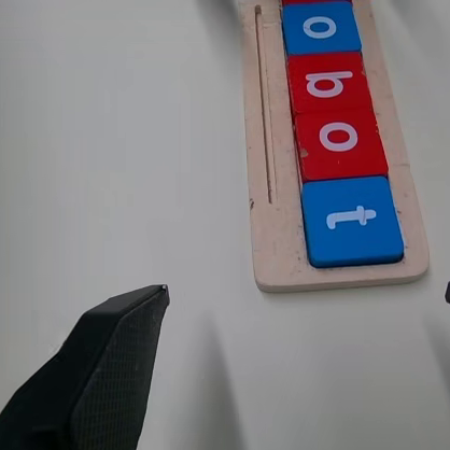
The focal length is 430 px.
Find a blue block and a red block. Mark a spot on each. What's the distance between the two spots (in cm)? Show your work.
Blue block: pixel (350, 214), depth ≈ 14.4 cm
Red block: pixel (326, 81), depth ≈ 16.6 cm
Difference across the image ≈ 5.5 cm
Depth difference = 16.6 - 14.4 = 2.2 cm
Total distance = √(difference across the image² + depth difference²) = √(5.5² + 2.2²) = 5.9 cm
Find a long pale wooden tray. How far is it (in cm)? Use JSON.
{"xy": [283, 268], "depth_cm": 14.6}
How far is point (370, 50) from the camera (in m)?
0.178
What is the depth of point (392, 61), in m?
0.180
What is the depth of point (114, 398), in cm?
7.0
